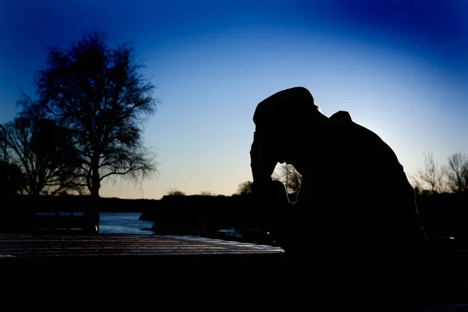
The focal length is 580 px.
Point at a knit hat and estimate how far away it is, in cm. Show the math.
Position in the image: (285, 106)
Endpoints: (253, 118), (313, 100)
Size in the image = √((313 − 253)² + (118 − 100)²) = 63 px
Real size ≈ 25.0 cm
Depth = focal length × real size ÷ size in the image = 580 × 25.0 ÷ 63 = 230.2 cm
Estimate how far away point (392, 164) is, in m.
2.311
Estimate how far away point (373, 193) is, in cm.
224.6
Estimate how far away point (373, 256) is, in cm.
221.8
